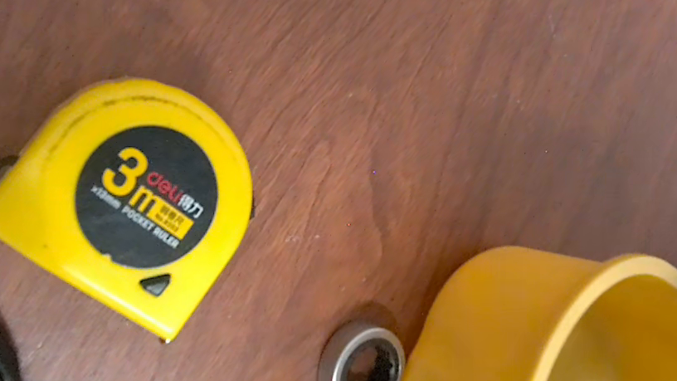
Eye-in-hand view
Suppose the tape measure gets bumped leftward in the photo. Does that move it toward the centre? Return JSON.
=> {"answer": "no"}
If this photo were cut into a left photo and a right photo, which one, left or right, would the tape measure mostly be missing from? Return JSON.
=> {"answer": "right"}
